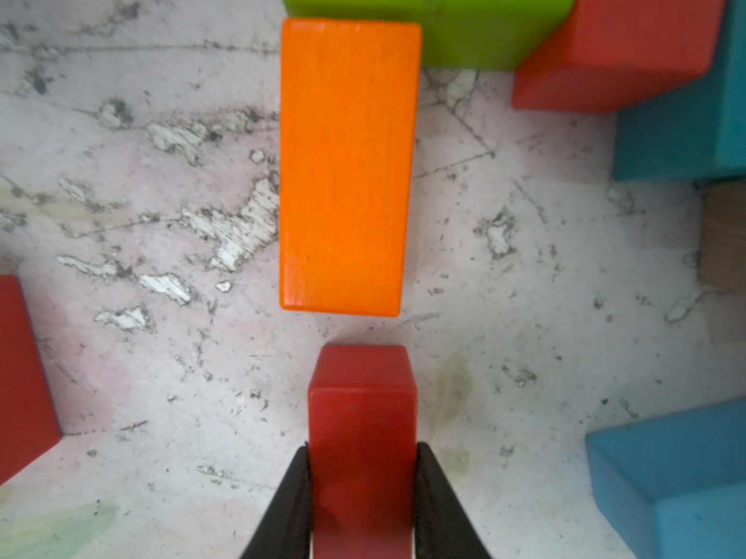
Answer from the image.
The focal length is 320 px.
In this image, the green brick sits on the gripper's right.
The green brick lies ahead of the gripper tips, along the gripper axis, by 3 cm.
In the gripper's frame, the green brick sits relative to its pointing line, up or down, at 10 cm up.
